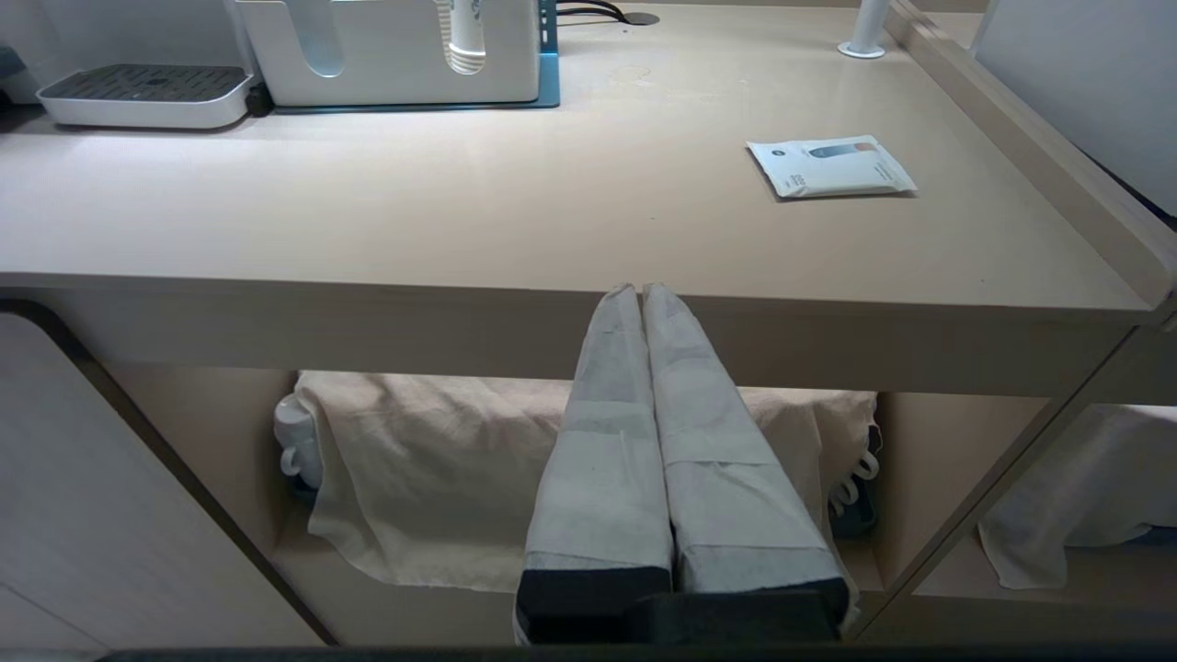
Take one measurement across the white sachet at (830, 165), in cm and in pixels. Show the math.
True span ≈ 12.0 cm
Opposite edges: (763, 169), (897, 163)
Span in the image = √((897 - 763)² + (169 - 163)²) = 134 px
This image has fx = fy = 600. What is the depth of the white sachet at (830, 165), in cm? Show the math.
Depth = focal length × true span / span in the image = 600 × 12.0 / 134 = 53.7 cm
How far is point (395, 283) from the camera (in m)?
0.421
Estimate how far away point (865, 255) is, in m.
0.447
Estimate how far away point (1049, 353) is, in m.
0.444
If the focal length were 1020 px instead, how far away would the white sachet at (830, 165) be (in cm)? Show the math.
Depth = focal length × true span / span in the image = 1020 × 12.0 / 134 = 91.3 cm
